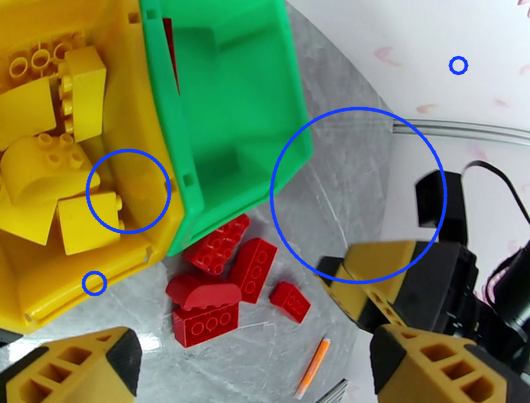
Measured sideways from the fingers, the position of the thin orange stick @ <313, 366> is 10.3 cm to the right.
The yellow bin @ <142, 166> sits 10.2 cm from the gripper's fingertips.
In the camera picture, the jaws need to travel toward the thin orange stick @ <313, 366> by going down.
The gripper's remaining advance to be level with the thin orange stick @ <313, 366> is 20.2 cm.
